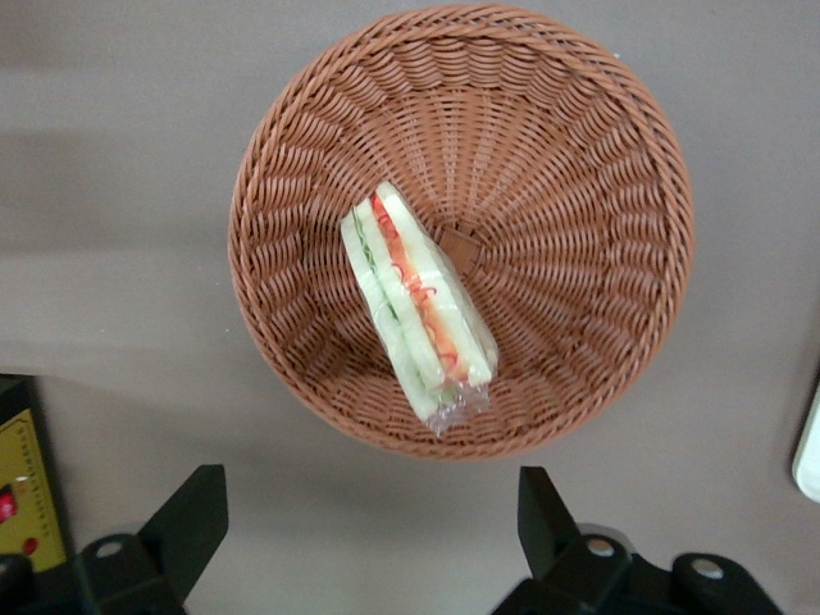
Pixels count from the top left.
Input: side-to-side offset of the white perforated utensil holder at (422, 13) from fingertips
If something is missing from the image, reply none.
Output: none
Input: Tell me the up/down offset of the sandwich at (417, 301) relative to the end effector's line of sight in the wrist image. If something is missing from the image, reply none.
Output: 1.5 inches up
